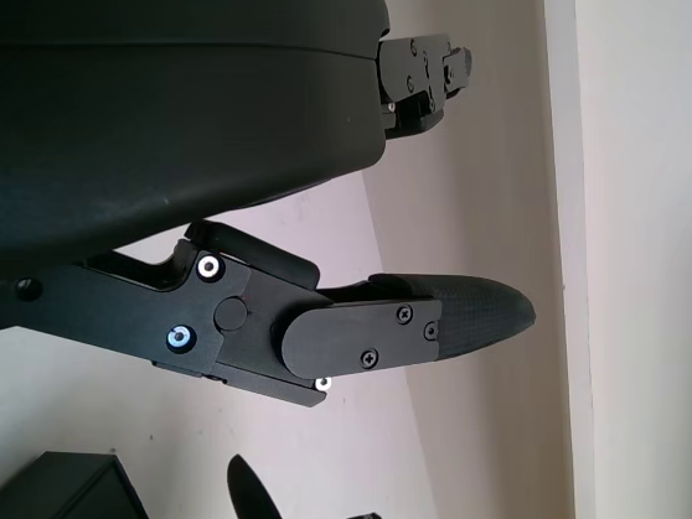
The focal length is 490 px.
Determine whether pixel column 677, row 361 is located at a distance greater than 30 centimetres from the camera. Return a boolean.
true
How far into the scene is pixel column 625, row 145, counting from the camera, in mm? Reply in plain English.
In this image, the depth of pixel column 625, row 145 is roughly 468 millimetres.
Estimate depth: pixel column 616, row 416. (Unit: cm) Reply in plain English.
Relative to the camera, pixel column 616, row 416 sits at a depth of 60.7 centimetres.
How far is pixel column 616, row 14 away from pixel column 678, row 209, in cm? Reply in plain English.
Measured in 3D, the distance from pixel column 616, row 14 to pixel column 678, row 209 is 19.9 centimetres.
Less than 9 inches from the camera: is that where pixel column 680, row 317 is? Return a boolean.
false
